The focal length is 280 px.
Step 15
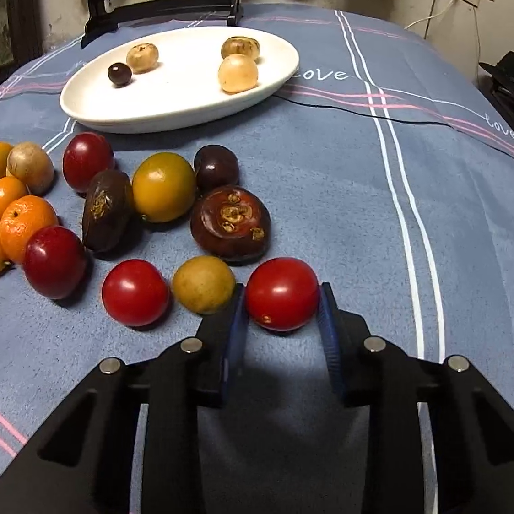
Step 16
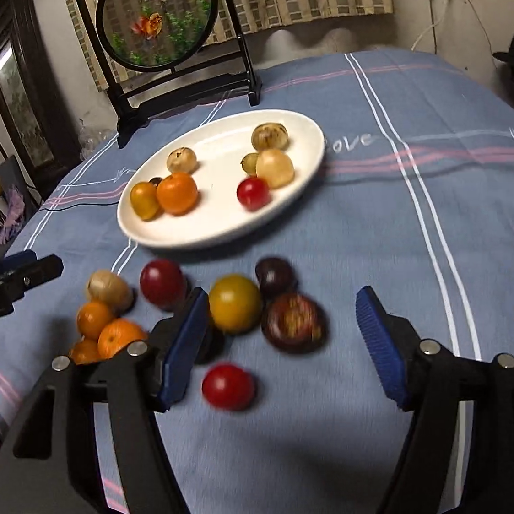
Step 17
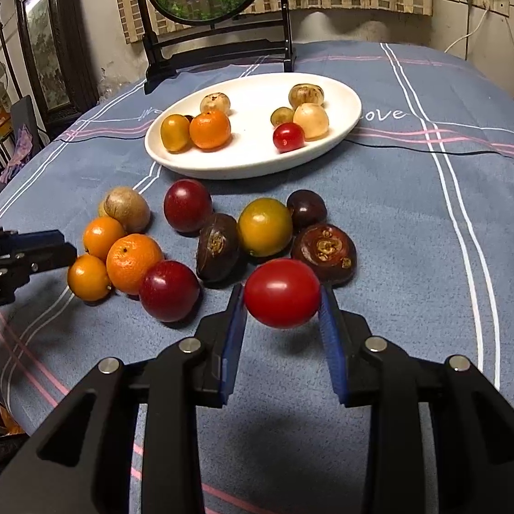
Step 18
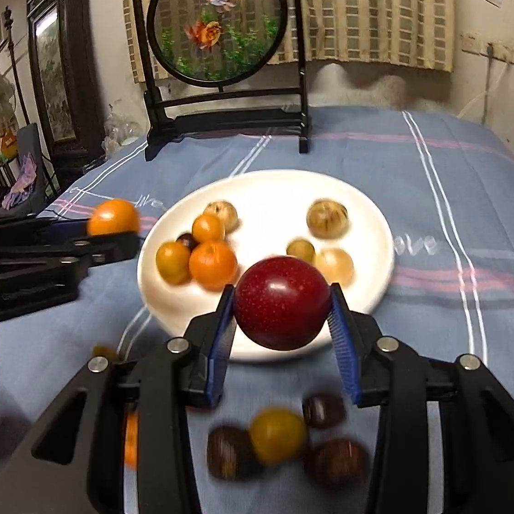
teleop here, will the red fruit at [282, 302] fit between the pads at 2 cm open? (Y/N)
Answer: N
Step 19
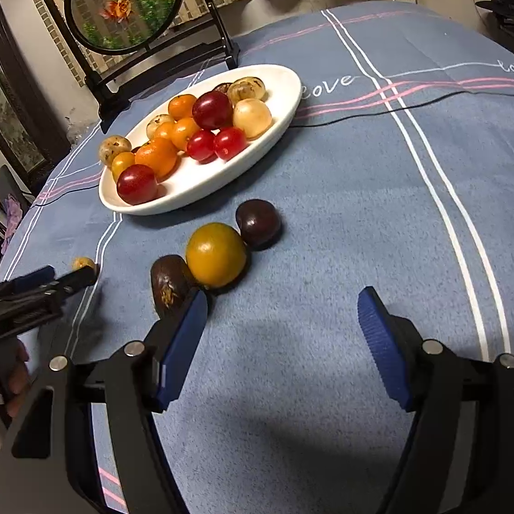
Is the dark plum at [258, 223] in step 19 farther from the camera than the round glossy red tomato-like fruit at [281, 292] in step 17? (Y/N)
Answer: Y
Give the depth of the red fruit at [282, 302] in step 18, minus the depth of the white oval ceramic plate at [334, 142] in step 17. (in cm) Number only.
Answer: -14.1
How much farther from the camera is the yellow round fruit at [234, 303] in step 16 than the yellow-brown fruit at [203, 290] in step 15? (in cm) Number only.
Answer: 5.9
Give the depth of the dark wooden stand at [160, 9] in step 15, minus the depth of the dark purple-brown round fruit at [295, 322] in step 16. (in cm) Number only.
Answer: 27.1
